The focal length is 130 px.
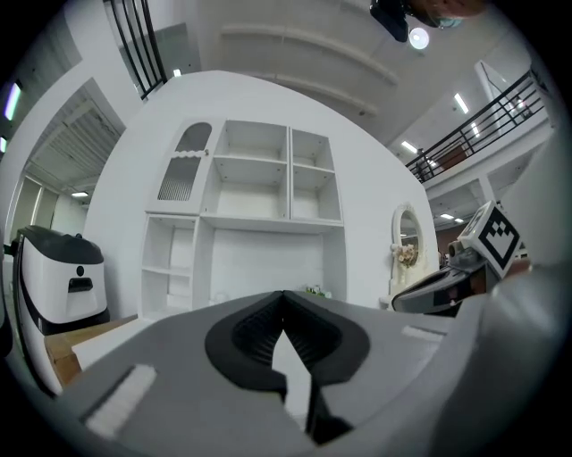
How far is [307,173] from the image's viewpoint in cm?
75.3

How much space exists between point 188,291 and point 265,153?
106.5cm

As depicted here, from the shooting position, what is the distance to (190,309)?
0.428 meters

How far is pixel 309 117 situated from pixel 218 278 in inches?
65.29

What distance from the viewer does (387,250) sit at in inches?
39.63

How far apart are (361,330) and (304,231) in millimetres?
774

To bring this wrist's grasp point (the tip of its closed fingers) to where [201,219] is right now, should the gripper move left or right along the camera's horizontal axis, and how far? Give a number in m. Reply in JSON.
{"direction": "left", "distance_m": 0.371}

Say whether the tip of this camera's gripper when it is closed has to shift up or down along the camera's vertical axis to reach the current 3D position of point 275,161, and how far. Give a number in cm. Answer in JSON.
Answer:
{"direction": "up", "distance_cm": 39.8}

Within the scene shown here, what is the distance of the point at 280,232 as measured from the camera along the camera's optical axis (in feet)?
2.752

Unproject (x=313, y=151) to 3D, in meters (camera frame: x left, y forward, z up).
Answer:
(-0.229, 0.944, 0.578)

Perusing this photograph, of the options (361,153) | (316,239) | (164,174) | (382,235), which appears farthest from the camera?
(361,153)

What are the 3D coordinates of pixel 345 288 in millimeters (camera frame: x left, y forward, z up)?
(-303, 591, -306)

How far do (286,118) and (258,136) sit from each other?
1.775ft

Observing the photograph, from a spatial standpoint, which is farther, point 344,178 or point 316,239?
point 344,178

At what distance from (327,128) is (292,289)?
60.54 inches

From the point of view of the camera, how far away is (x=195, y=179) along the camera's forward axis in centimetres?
54.2

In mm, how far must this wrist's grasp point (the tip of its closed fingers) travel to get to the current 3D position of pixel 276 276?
706

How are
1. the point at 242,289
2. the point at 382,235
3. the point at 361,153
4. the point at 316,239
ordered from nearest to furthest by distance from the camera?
the point at 242,289
the point at 316,239
the point at 382,235
the point at 361,153

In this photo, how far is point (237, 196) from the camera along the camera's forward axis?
829 millimetres

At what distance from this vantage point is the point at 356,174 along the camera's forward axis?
1.111 metres

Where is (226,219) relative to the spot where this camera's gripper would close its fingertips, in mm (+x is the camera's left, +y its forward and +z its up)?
(259, 460, 86)

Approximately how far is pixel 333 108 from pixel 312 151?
15.361ft

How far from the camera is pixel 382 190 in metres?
1.160

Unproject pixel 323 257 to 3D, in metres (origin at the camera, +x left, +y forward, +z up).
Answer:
(-0.260, 0.851, -0.204)

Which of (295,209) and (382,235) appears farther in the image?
(382,235)

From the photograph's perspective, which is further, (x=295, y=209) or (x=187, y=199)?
(x=295, y=209)

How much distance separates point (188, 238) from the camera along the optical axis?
2.330ft
